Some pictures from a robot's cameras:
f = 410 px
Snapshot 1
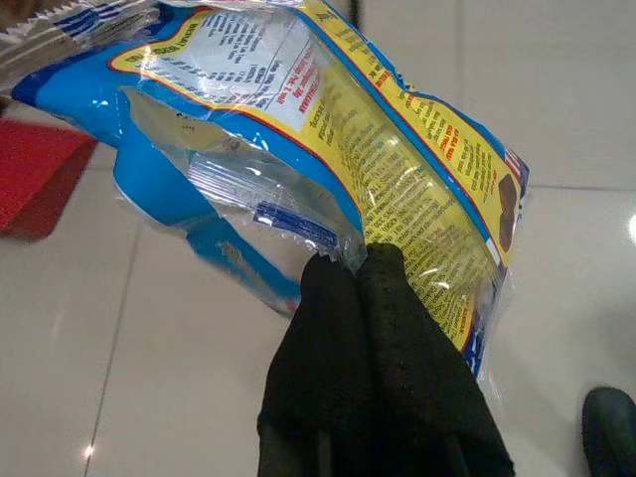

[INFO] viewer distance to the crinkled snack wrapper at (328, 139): 11 centimetres
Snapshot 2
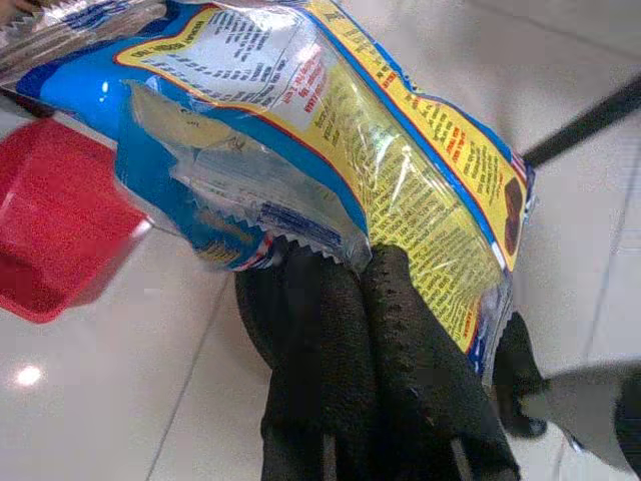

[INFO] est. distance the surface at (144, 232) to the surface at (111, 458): 34 centimetres
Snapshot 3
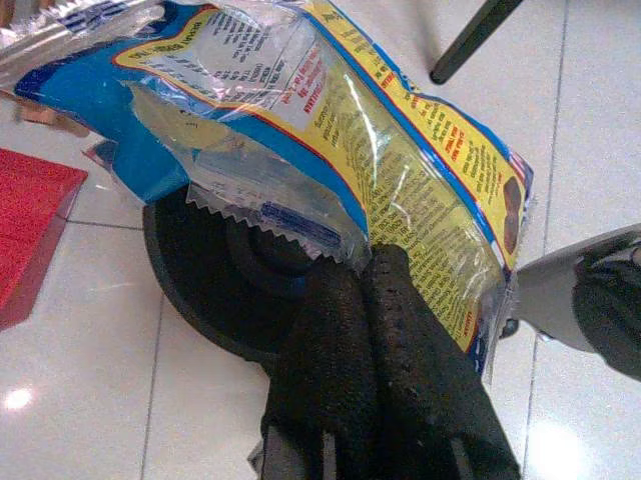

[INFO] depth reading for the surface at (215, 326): 35 centimetres
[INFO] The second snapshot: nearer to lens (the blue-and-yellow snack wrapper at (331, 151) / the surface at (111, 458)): The blue-and-yellow snack wrapper at (331, 151)
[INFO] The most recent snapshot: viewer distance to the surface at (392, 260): 10 centimetres
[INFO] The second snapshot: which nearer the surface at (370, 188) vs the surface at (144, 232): The surface at (370, 188)
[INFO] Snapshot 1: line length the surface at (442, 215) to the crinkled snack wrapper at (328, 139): 4 centimetres
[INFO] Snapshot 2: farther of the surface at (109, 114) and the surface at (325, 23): The surface at (325, 23)
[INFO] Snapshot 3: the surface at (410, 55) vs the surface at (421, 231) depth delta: 50 centimetres
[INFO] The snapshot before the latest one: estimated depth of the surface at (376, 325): 7 centimetres
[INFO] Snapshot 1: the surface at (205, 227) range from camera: 11 centimetres
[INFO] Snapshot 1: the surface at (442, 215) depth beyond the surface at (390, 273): 3 centimetres
